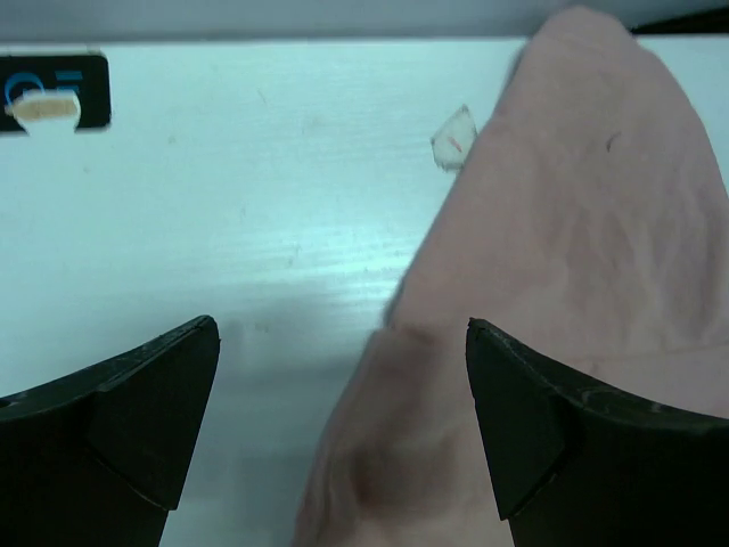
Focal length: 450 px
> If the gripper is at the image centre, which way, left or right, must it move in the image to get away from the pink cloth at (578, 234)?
left
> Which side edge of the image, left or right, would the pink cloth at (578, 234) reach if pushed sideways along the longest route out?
left
